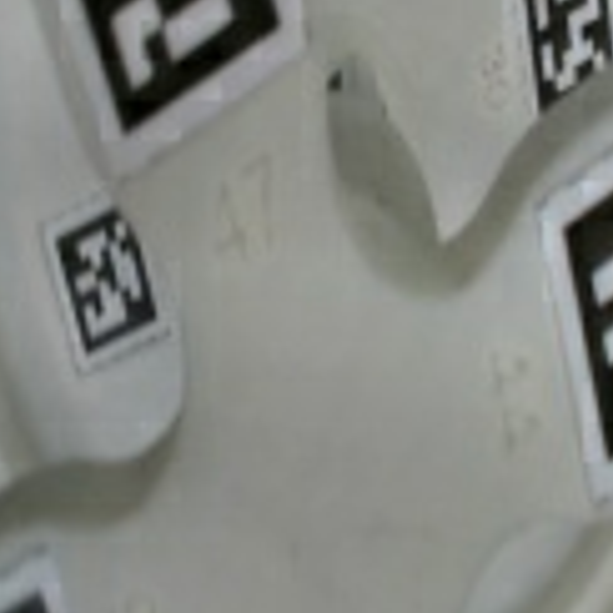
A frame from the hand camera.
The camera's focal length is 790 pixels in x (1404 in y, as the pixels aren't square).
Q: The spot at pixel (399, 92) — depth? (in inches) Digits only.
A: 8.0
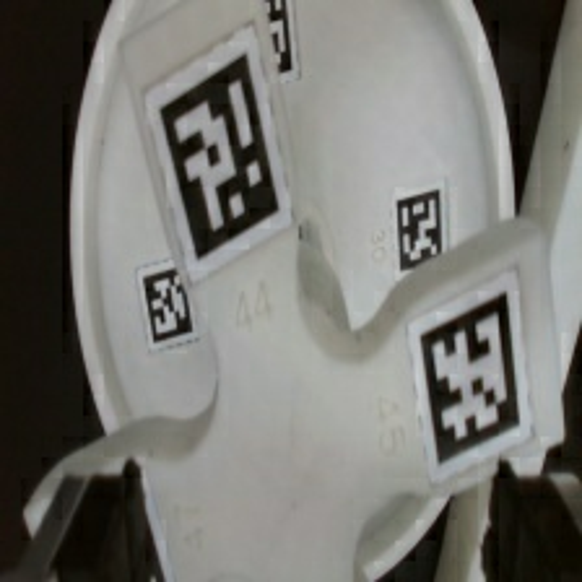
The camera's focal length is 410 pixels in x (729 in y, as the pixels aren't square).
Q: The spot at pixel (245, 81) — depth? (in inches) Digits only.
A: 3.4
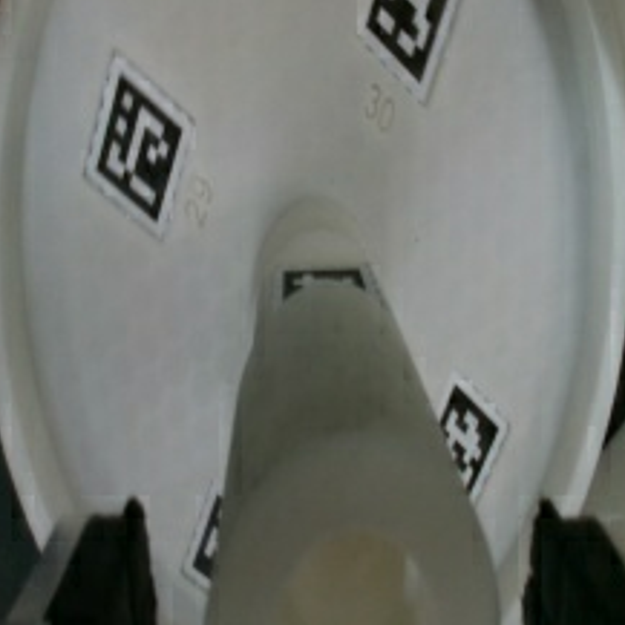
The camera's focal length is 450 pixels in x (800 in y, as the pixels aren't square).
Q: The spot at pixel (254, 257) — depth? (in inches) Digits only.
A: 6.1
